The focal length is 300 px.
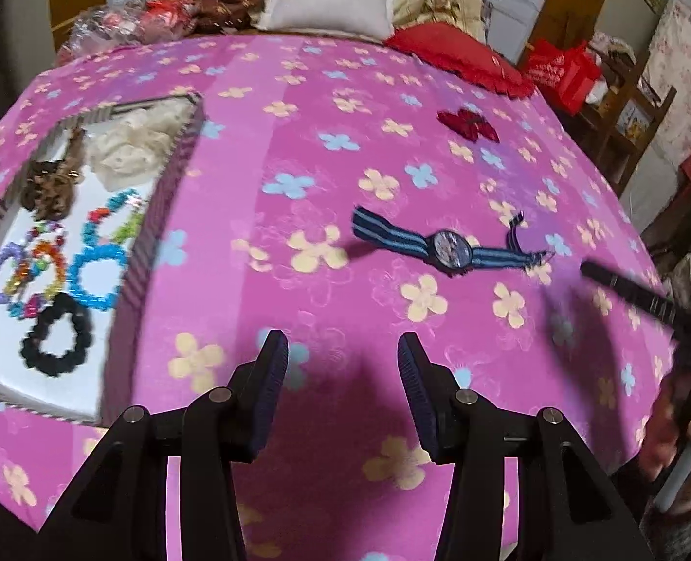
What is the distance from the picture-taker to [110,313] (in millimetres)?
160

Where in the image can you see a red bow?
(467, 126)

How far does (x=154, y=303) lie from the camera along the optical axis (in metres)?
0.17

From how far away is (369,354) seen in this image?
0.619 ft

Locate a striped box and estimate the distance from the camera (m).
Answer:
(150,222), 0.177 m

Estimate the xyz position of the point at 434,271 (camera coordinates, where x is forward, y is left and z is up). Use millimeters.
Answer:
(233, -71, 7)

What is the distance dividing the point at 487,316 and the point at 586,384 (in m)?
0.14

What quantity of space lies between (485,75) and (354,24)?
41.2 centimetres

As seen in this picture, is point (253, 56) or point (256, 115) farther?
point (253, 56)

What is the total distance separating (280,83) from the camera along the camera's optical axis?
1.182 ft

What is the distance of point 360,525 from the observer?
0.432ft

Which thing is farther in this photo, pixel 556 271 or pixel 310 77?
pixel 310 77

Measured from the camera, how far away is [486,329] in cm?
21.5

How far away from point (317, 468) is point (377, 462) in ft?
0.12

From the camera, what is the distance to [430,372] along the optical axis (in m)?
0.09

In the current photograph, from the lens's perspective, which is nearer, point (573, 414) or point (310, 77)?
point (573, 414)

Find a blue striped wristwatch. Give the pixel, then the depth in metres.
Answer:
(447, 247), 0.234 metres

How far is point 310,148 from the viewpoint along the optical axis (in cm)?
28.5

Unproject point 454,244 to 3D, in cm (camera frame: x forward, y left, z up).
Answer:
(23.8, -9.1, 2.9)

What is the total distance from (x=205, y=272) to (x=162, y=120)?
0.16m

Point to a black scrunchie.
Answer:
[55, 334]
